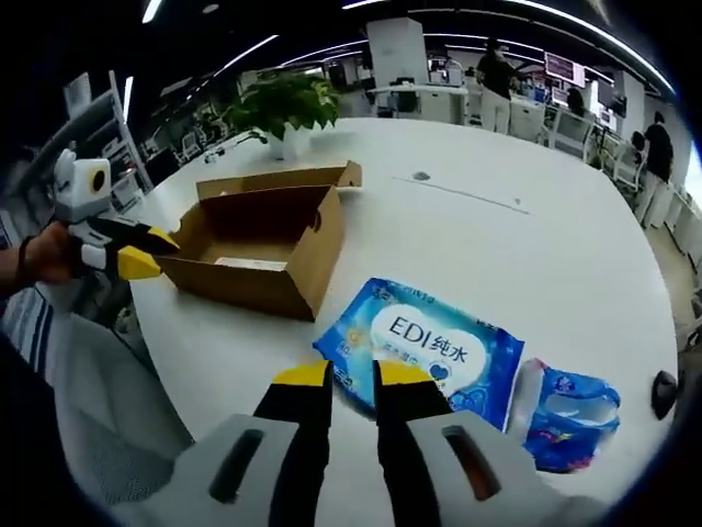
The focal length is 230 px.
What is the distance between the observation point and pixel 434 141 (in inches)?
25.31

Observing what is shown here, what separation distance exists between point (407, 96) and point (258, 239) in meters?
4.526

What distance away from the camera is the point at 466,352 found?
17.5 cm

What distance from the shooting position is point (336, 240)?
0.314 metres

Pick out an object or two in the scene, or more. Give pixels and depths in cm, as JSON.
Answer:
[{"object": "white table", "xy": [527, 187], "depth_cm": 40.0}]

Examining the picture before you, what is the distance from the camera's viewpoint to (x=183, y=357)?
0.783ft

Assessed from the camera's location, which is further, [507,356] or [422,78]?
[422,78]

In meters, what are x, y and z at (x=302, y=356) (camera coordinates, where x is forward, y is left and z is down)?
(0.232, 0.055, 0.105)

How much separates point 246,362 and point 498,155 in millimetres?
765

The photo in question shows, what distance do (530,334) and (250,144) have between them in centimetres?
134.7

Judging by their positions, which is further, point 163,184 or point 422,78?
point 422,78

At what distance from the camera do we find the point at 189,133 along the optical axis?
388.7 centimetres

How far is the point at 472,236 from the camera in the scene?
1.046ft

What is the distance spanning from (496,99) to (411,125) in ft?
6.150

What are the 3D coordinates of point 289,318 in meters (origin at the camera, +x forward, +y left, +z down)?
(0.269, 0.078, 0.073)

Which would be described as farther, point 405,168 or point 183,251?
point 405,168

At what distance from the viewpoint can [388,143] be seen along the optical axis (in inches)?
26.05

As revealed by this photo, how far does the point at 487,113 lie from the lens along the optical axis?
6.022 ft
